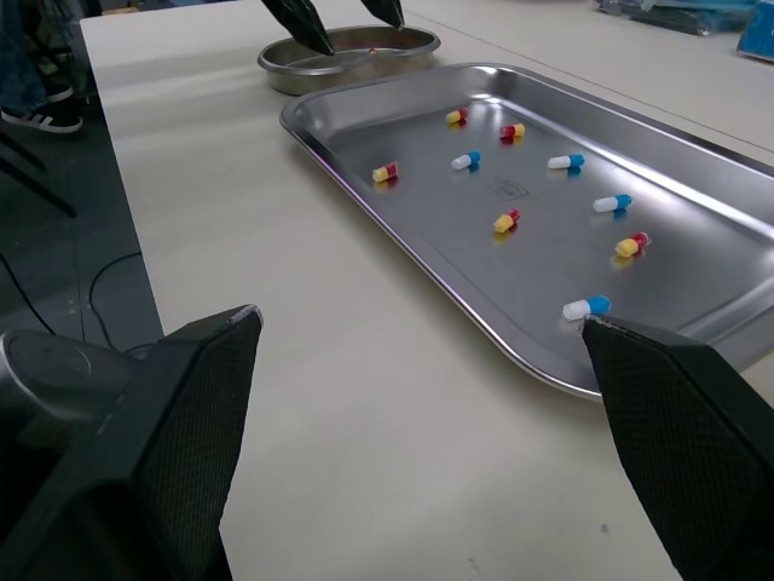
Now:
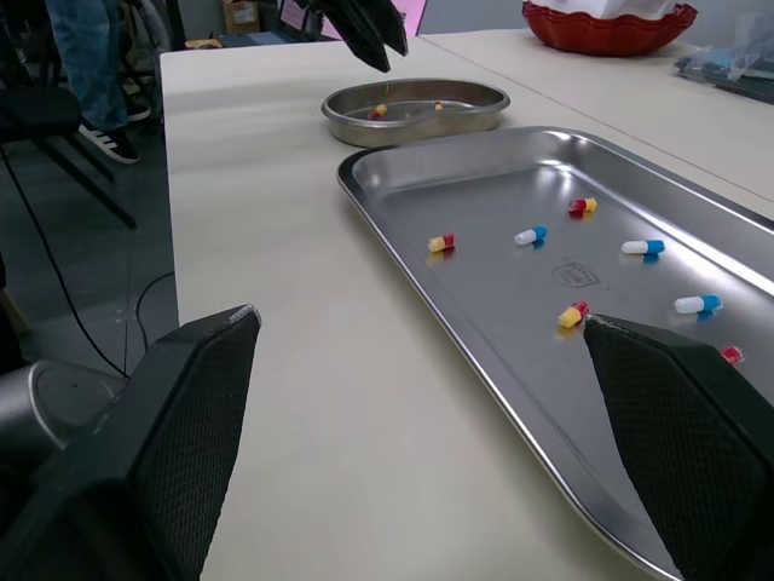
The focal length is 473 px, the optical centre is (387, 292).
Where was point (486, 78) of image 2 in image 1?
[416, 22]
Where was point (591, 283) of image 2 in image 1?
[522, 196]
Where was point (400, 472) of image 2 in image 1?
[366, 357]
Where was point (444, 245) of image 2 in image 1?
[387, 175]
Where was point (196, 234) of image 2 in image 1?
[151, 188]
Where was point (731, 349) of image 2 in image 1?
[639, 234]
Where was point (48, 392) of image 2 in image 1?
[22, 357]
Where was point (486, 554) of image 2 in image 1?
[443, 405]
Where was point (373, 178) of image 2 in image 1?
[315, 122]
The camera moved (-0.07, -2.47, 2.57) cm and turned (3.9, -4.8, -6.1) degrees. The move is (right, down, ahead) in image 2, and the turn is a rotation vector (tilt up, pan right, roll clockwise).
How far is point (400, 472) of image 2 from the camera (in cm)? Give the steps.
Match in image 1: (366, 357)
Lens distortion: small
Without the rotation = (366, 357) rotated by (-3.9, 4.8, 6.1) degrees = (397, 390)
Disparity in y = 390 - 472 = -82 px
Pixels from centre = 390 - 292 = 98 px
Depth = (focal length * move down - pixels from centre * move ahead) / disparity = (473 * (-2.47) - 98 * 2.57) / (-82) = (-1168.31 - 251.86) / (-82) = -1420.17 / (-82) = 17.3 cm
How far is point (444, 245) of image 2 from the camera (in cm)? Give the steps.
Match in image 1: (387, 175)
Lens distortion: small
Without the rotation = (387, 175) rotated by (-3.9, 4.8, 6.1) degrees = (437, 211)
Disparity in y = 211 - 245 = -34 px
Pixels from centre = 211 - 292 = -81 px
Depth = (focal length * move down - pixels from centre * move ahead) / disparity = (473 * (-2.47) - (-81) * 2.57) / (-34) = (-1168.31 - (-208.17)) / (-34) = -960.14 / (-34) = 28.2 cm
